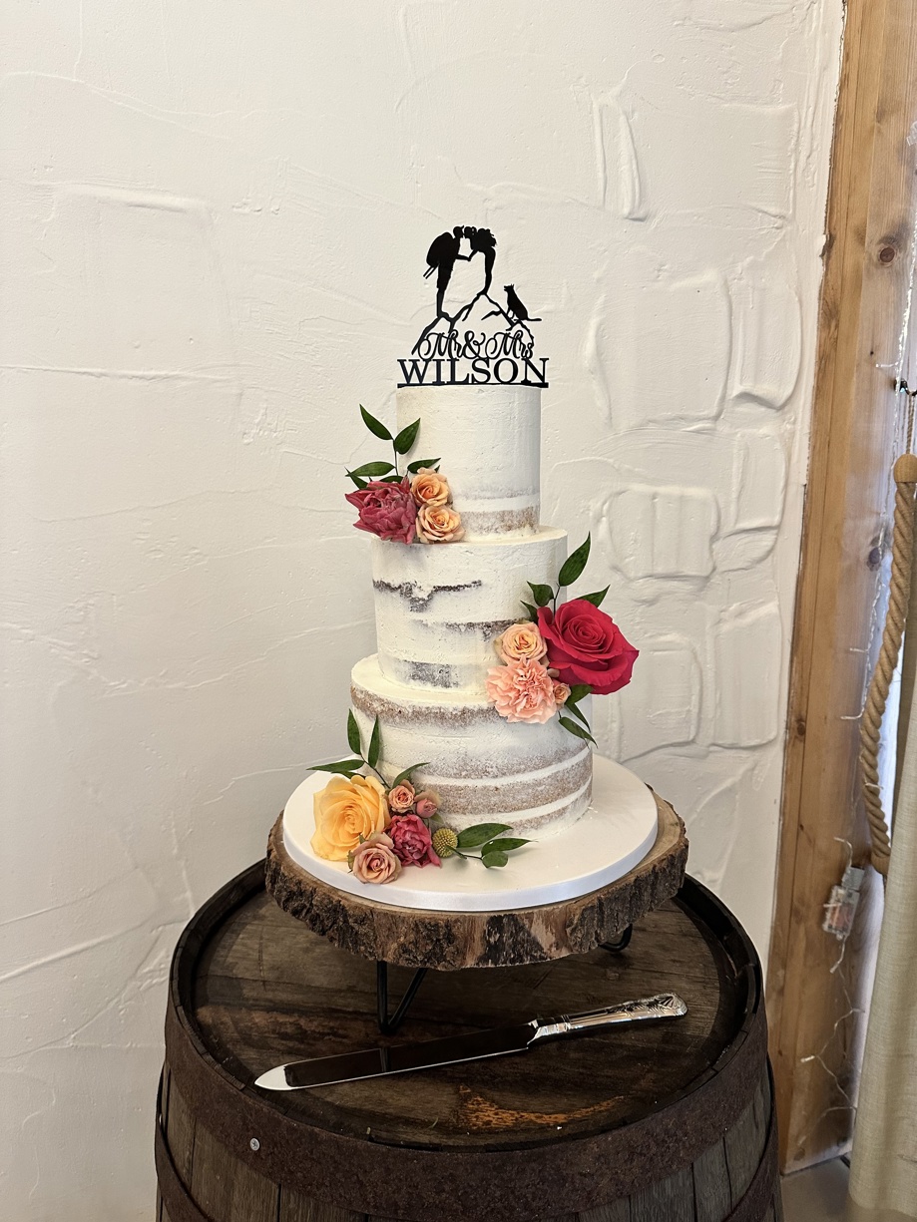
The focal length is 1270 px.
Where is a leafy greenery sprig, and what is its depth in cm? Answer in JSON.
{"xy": [361, 758], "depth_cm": 117.0}
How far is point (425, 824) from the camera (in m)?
1.119
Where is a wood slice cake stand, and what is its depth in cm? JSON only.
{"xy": [479, 927], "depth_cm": 105.3}
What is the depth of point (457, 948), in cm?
105.3
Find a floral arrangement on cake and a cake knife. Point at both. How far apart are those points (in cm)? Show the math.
Floral arrangement on cake: at (392, 820), depth ≈ 111.0 cm
Cake knife: at (464, 1044), depth ≈ 111.8 cm
Gap across the image ≈ 20.8 cm
Depth gap = 111.8 - 111.0 = 0.8 cm
Total distance = sqrt(gap across the image^2 + depth gap^2) = sqrt(20.8^2 + 0.8^2) = 20.8 cm
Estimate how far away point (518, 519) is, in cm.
115.3
